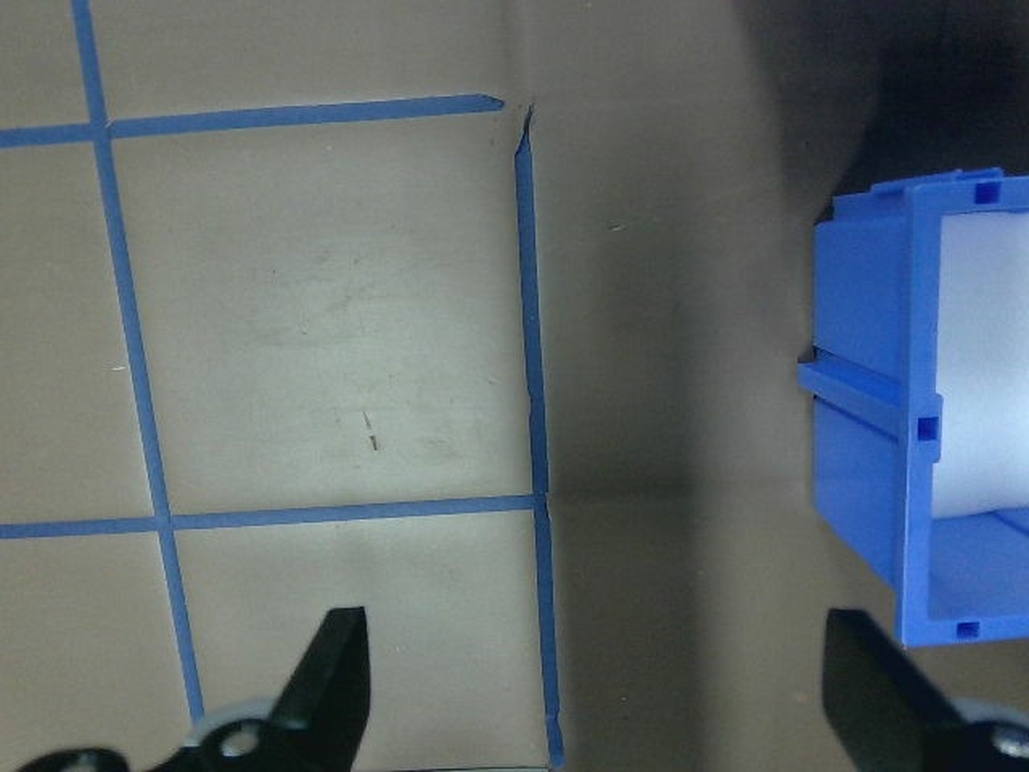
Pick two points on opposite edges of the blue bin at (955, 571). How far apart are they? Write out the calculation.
True size: about 21.0 cm
Opposite edges: (914, 179), (914, 644)
Size in pixels = 644 - 179 = 465 px
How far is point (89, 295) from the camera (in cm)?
44.0
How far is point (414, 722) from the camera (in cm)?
48.9
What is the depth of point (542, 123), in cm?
42.0
